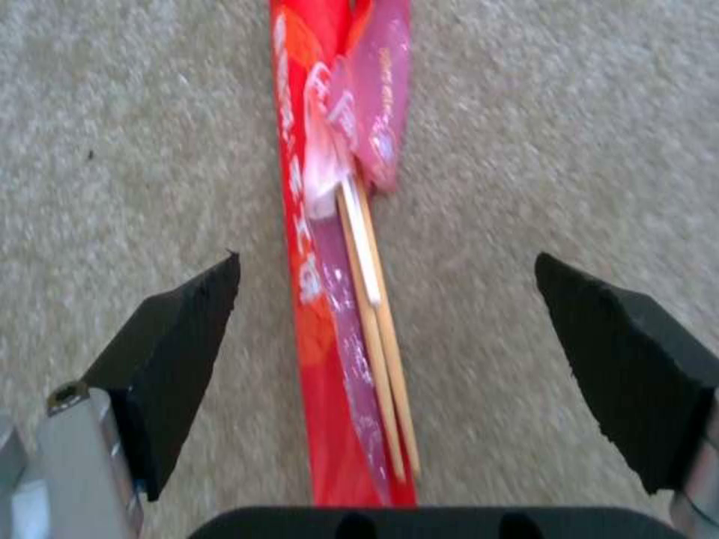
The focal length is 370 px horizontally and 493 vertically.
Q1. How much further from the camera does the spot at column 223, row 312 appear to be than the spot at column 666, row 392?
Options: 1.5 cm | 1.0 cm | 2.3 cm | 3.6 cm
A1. 3.6 cm

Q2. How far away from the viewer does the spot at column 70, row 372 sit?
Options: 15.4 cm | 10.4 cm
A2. 15.4 cm

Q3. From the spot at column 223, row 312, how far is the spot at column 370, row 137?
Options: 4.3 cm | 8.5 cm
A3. 8.5 cm

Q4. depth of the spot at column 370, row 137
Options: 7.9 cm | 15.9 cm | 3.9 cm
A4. 15.9 cm

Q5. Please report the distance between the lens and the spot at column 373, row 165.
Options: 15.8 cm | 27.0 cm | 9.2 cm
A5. 15.8 cm

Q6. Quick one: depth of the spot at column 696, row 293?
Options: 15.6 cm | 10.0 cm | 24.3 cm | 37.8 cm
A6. 15.6 cm

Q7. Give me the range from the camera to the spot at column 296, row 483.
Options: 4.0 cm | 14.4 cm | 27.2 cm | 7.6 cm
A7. 14.4 cm

